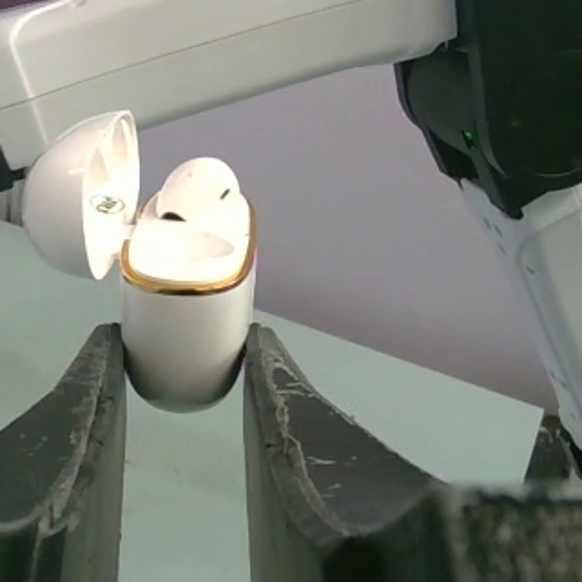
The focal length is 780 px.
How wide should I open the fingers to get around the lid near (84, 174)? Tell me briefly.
Something like 0.7 inches.
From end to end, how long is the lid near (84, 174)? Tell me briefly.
1.0 inches.
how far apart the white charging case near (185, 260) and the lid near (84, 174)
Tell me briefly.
Roughly 0.8 inches.
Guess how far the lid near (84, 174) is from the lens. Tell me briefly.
Around 4.9 inches.
